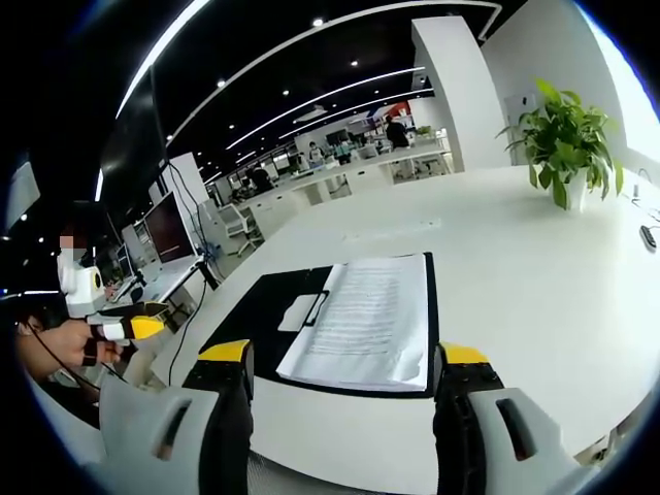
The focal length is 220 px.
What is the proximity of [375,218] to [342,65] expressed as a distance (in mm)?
4206

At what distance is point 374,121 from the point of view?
4.481m

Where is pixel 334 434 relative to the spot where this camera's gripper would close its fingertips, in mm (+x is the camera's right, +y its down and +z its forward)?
(-8, 150, 61)

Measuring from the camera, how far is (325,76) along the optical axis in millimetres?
3372

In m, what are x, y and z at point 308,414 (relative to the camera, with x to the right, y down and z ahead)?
(-0.038, 0.208, 0.221)

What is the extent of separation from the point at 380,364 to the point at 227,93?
4.062 metres

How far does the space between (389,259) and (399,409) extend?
1.068 ft

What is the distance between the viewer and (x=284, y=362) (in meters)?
0.304

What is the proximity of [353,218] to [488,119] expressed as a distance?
254.6 cm

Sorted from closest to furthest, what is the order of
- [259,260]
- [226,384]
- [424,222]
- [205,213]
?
1. [226,384]
2. [424,222]
3. [259,260]
4. [205,213]

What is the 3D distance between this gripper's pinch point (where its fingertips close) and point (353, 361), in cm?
16.7

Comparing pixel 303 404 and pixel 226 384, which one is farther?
pixel 303 404

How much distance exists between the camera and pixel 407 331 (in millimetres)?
280

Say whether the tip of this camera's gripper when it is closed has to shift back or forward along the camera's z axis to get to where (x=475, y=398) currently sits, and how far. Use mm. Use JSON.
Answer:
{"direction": "back", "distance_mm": 56}

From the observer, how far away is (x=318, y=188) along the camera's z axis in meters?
3.422

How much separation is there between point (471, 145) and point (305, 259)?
8.639ft

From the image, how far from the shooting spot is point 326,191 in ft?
11.907

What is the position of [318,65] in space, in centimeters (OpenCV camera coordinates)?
(-36.6, -336.2, 283.5)

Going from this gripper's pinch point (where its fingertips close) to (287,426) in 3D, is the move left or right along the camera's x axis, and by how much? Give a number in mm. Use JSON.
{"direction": "left", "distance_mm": 70}

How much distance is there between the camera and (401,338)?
272 mm

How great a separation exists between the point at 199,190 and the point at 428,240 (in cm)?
475.7

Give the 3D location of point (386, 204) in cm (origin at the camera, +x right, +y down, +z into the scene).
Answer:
(19.1, -19.0, 84.4)

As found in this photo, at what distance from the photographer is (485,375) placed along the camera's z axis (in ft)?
0.283

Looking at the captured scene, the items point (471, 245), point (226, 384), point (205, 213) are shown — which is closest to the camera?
point (226, 384)

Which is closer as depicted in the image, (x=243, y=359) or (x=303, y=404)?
(x=243, y=359)

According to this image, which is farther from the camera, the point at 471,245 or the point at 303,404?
the point at 471,245

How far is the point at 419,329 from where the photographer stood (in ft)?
0.905
